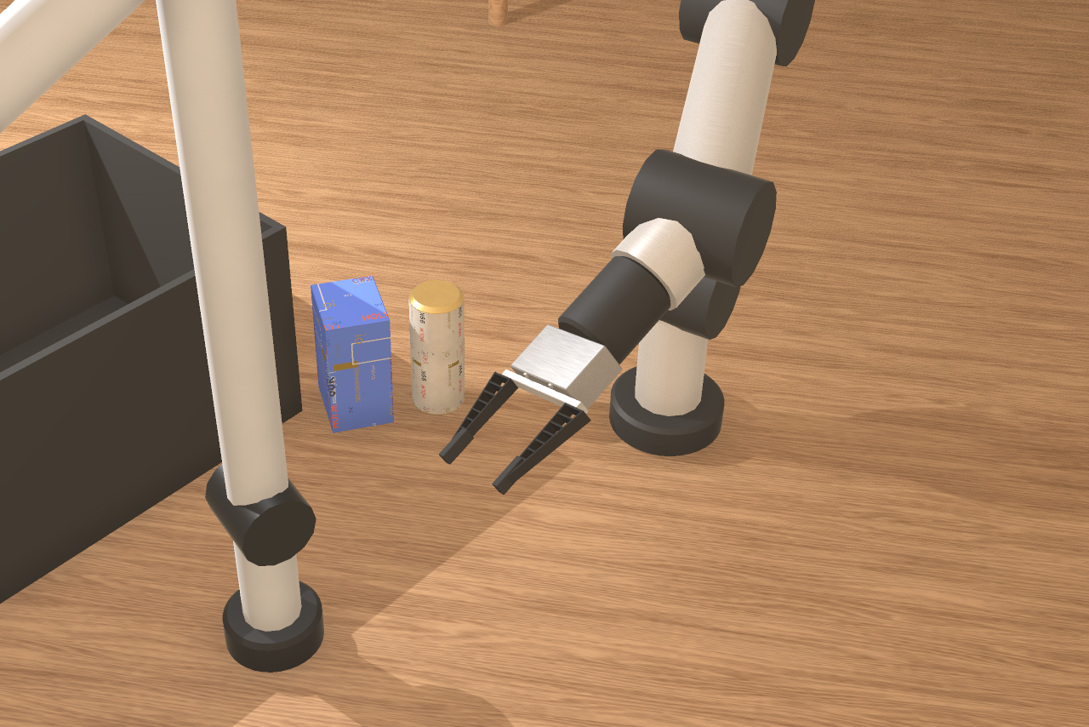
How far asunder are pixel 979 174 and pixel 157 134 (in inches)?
40.97

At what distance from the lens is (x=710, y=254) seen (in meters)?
1.174

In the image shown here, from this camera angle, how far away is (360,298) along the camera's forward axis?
58.30 inches

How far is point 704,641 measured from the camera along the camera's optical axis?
1.324m

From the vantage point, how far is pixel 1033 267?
178.3 centimetres

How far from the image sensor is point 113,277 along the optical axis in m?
1.666

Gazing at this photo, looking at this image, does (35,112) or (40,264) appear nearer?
(40,264)

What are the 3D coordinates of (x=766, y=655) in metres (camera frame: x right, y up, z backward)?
(0.189, -0.249, -1.313)

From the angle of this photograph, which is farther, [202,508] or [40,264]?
[40,264]

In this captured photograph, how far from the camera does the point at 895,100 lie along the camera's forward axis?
2086mm

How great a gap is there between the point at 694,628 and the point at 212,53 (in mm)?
662

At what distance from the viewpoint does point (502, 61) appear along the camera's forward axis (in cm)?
214.1

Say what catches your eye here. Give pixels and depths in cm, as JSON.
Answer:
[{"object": "box", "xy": [353, 353], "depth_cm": 146.8}]

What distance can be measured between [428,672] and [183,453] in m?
0.330

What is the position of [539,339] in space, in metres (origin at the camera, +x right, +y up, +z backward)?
(-0.004, 0.019, -1.194)

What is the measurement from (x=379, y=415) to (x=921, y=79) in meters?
1.021

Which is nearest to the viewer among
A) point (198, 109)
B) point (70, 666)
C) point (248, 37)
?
point (198, 109)

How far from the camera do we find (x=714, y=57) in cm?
127.9
